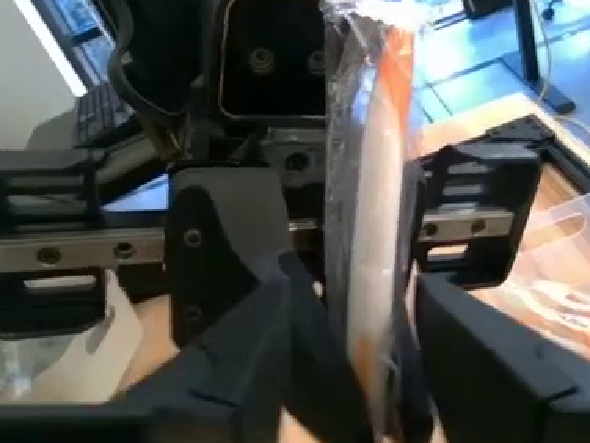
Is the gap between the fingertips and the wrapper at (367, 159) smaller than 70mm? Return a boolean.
True
